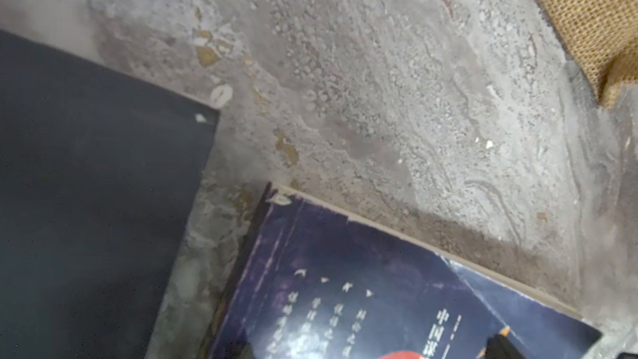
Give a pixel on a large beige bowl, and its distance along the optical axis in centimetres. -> I'd need a view that shows the large beige bowl, and this one doesn't.
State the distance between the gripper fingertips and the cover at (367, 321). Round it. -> roughly 1 cm
